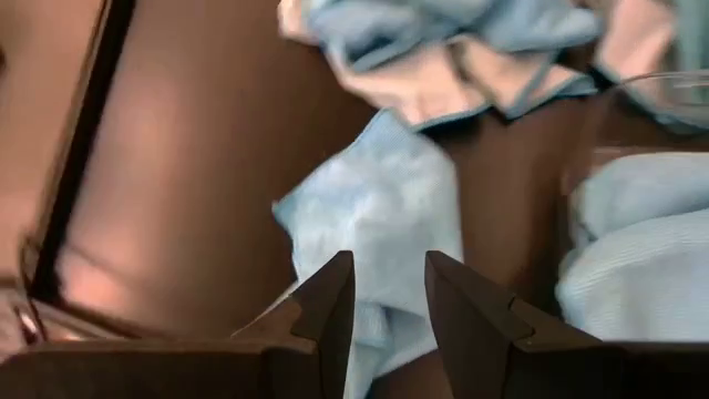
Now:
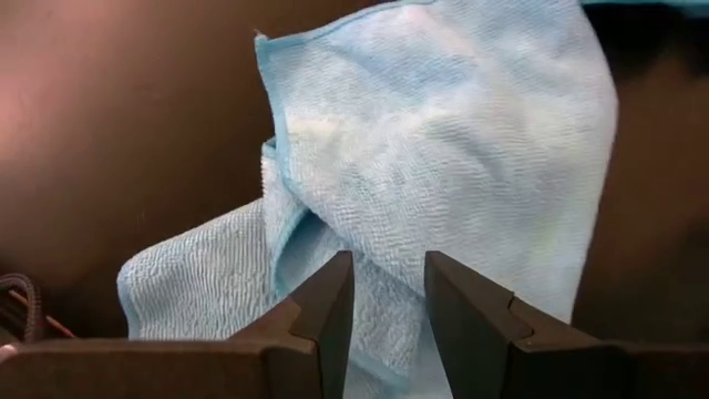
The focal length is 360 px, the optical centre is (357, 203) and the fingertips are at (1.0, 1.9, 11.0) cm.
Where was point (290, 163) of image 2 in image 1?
[303, 263]
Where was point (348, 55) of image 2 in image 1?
[315, 196]
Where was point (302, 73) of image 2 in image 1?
[298, 213]
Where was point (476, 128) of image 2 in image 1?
[381, 214]
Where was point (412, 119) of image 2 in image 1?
[352, 219]
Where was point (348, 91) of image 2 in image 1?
[321, 214]
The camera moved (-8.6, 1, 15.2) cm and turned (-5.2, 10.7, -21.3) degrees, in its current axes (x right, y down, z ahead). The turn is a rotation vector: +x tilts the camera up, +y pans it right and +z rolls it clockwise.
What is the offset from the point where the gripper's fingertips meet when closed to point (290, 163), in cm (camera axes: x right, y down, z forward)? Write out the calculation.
In image 1: (303, 263)
Lens distortion: small
Corrected for the turn = (303, 263) rotated by (5.2, -10.7, 21.3) degrees = (221, 195)
Shift in x = 221 - 290 = -69 px
Pixels from centre = 221 - 357 = -136 px
Depth = (focal length * move right - pixels from centre * move ahead) / shift = (360 * (-8.6) - (-136) * 15.2) / (-69) = (-3096 - (-2067.2)) / (-69) = -1028.8 / (-69) = 14.9 cm
Right of the camera = (x - centre x) * depth / focal length = (290 - 357) * 14.9 / 360 = -2.8 cm
Down from the camera = (y - centre y) * depth / focal length = (163 - 203) * 14.9 / 360 = -1.7 cm
Offset = (right, down, depth) - fingertips = (-2.8, -1.7, 14.9) - (1.0, 1.9, 11.0) = (-3.8, -3.6, 3.9) cm
Between the fingers? no
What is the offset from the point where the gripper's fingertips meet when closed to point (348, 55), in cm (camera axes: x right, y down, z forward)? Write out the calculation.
In image 1: (315, 196)
Lens distortion: small
Corrected for the turn = (315, 196) rotated by (5.2, -10.7, 21.3) degrees = (257, 135)
Shift in x = 257 - 348 = -91 px
Pixels from centre = 257 - 357 = -100 px
Depth = (focal length * move right - pixels from centre * move ahead) / shift = (360 * (-8.6) - (-100) * 15.2) / (-91) = (-3096 - (-1520)) / (-91) = -1576 / (-91) = 17.3 cm
Right of the camera = (x - centre x) * depth / focal length = (348 - 357) * 17.3 / 360 = -0.4 cm
Down from the camera = (y - centre y) * depth / focal length = (55 - 203) * 17.3 / 360 = -7.1 cm
Offset = (right, down, depth) - fingertips = (-0.4, -7.1, 17.3) - (1.0, 1.9, 11.0) = (-1.4, -9.0, 6.3) cm
Between the fingers? no
